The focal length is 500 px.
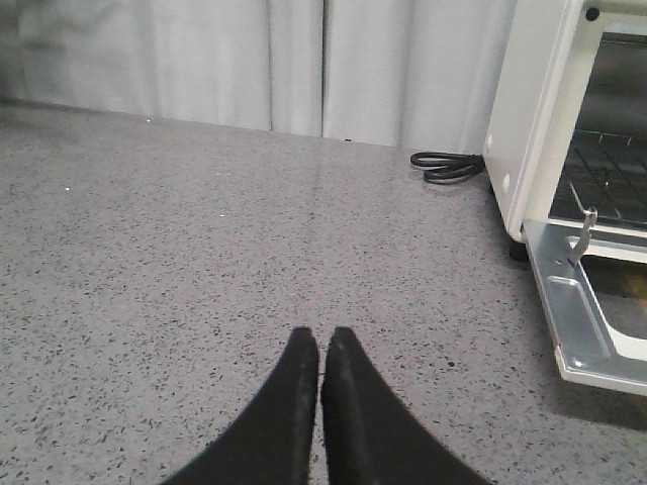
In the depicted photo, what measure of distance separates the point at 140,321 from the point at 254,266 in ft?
0.31

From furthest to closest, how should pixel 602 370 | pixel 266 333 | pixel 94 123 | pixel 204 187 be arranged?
pixel 94 123
pixel 204 187
pixel 266 333
pixel 602 370

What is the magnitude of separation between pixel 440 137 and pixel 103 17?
47.4 centimetres

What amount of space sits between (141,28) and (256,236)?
41.2 cm

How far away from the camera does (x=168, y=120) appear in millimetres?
697

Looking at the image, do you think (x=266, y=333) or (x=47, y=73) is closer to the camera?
(x=266, y=333)

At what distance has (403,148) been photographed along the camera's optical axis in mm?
658

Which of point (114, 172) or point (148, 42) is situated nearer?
point (114, 172)

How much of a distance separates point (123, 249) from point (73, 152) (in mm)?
243

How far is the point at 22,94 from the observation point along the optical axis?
0.73m

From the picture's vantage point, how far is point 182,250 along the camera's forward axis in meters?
0.39

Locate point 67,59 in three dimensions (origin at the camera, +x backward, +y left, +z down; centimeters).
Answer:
(-69.8, 35.6, -22.6)

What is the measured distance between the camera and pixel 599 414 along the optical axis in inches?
10.41

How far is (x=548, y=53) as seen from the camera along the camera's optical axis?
33.8cm

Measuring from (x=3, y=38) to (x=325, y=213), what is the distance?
567mm

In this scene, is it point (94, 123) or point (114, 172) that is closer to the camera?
point (114, 172)

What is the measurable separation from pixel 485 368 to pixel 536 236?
0.378ft

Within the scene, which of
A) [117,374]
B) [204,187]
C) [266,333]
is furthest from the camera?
[204,187]

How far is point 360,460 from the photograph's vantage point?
0.07 meters

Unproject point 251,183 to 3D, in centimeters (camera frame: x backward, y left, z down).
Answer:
(-51.9, 7.6, -4.1)

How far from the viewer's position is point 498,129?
1.559 feet

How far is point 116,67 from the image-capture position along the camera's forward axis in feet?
2.27

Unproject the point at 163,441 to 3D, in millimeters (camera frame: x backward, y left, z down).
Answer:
(-233, 75, 102)
